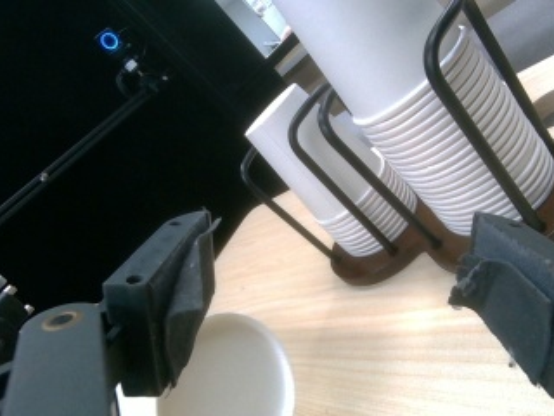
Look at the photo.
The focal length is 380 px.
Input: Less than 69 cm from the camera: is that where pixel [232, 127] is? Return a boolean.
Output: False
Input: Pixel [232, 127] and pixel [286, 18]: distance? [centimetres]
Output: 128.5
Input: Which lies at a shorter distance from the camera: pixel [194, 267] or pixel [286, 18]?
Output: pixel [194, 267]
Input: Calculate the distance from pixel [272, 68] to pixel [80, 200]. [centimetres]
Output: 77.8
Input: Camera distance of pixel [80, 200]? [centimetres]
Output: 116.2
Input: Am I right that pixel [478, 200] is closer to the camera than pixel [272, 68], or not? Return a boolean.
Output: True
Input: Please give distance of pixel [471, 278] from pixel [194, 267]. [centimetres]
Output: 6.5
